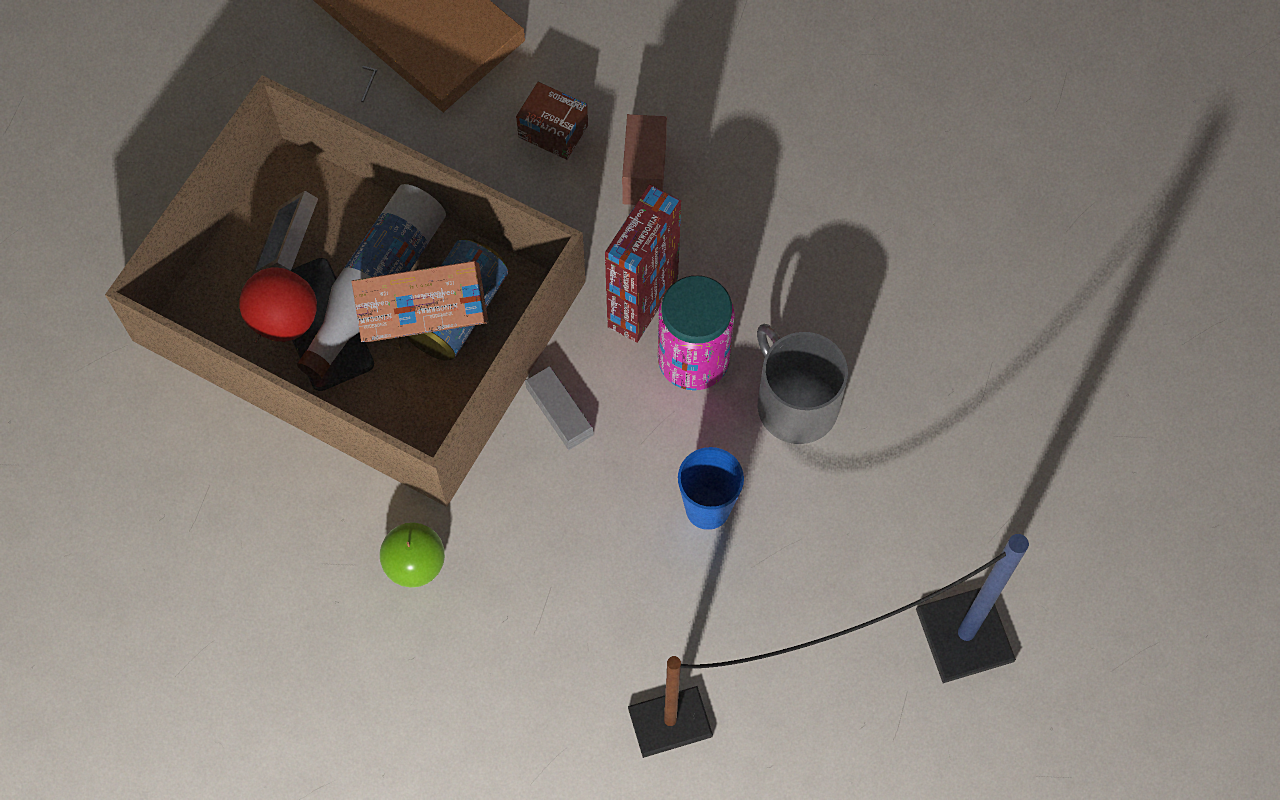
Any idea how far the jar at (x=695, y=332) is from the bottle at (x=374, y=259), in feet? 1.2
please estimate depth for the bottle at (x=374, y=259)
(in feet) 6.8
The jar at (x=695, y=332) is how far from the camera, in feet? 6.5
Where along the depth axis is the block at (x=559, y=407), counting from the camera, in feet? 6.8
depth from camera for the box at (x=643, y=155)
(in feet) 7.1
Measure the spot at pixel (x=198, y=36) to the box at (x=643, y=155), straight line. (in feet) 1.8
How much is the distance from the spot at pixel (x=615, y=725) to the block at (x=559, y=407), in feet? 1.1
